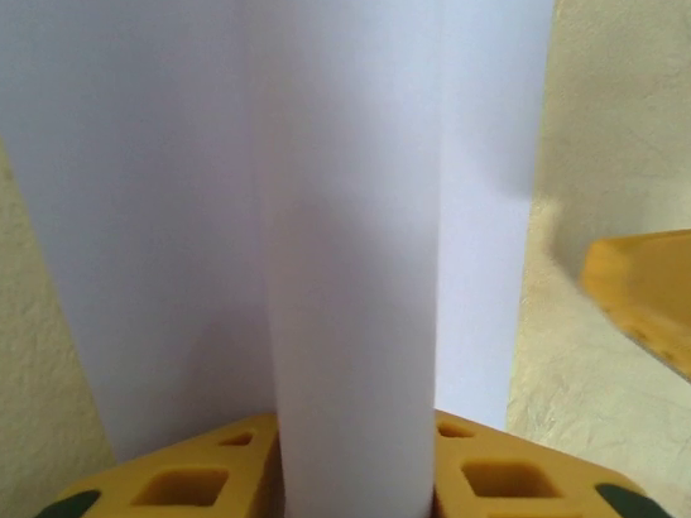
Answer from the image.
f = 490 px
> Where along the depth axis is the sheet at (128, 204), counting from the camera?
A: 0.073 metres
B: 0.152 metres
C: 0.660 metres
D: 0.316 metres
A: 0.073 metres
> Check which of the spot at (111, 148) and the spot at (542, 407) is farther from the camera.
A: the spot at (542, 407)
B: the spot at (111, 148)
A: the spot at (542, 407)
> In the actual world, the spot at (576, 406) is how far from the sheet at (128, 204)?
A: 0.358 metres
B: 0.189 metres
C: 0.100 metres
B: 0.189 metres
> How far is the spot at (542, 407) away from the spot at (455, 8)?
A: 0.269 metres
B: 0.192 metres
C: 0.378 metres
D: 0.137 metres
D: 0.137 metres
